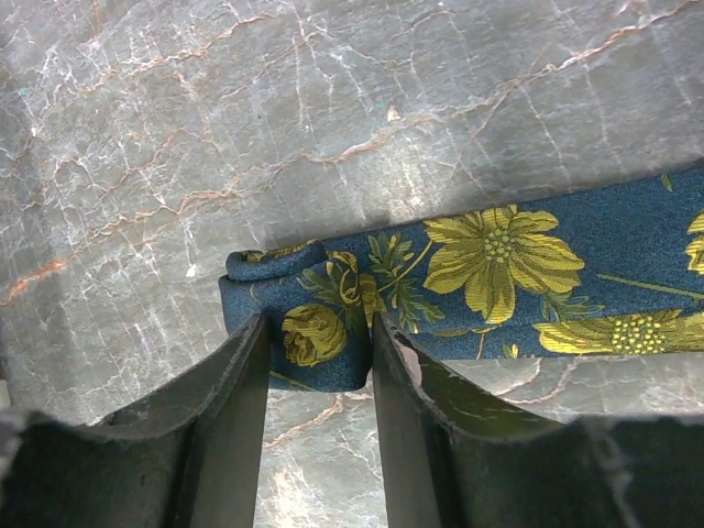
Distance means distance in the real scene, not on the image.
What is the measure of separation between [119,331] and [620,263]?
20.9 cm

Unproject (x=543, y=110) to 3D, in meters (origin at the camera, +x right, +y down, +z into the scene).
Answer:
(0.056, -0.045, 0.141)

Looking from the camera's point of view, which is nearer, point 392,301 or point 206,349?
point 392,301

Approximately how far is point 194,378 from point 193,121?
0.12m

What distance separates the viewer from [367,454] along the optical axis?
0.19 meters

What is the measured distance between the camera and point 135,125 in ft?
0.64

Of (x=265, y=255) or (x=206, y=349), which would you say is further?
(x=206, y=349)

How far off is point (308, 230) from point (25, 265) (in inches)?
6.56

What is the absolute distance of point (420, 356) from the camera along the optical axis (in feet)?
0.35

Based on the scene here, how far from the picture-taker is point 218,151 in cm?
18.2

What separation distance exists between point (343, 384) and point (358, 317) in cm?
2.0

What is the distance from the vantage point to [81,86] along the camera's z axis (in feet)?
0.65

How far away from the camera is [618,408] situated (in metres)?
0.15

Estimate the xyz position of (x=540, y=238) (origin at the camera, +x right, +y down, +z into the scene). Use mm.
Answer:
(53, -7, 138)

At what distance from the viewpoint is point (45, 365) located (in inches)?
9.81

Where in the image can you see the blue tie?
(512,264)

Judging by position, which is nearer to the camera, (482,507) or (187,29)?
(482,507)

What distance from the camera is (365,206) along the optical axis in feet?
0.55
